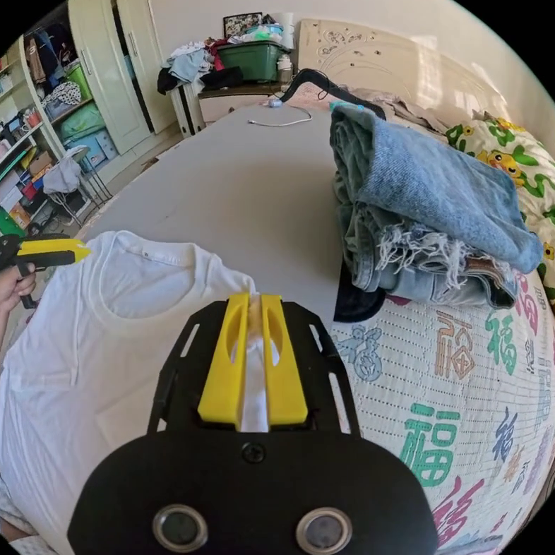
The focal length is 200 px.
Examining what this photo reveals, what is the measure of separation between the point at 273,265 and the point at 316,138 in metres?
0.518

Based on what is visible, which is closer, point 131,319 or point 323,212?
point 131,319

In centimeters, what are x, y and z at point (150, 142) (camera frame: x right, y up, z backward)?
(-143.3, 165.0, -177.0)

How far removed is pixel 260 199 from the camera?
357 millimetres

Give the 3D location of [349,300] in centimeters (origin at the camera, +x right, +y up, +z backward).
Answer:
(9.4, -2.8, -25.1)

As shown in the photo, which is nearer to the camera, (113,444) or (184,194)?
(113,444)

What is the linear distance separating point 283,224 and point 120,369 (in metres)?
0.317

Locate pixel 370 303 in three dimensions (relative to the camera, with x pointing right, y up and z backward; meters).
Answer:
(0.123, -0.031, -0.249)

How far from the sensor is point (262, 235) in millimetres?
307

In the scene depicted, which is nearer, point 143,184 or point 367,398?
point 367,398

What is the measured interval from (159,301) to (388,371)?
11.84 inches

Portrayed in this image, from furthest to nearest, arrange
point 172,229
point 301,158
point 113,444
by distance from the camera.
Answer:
point 301,158 → point 172,229 → point 113,444

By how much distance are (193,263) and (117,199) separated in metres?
0.372

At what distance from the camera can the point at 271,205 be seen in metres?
0.348

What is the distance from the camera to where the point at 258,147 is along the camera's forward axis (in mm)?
494

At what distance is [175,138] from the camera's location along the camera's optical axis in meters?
1.944

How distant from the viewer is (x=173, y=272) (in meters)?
0.257

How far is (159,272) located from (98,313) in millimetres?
119

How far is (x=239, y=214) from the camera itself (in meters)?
0.334

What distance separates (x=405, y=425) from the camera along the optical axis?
16.5 centimetres

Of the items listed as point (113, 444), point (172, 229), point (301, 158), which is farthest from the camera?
point (301, 158)

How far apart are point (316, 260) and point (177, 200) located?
0.303 m

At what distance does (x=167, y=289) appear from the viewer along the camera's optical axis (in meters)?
0.243
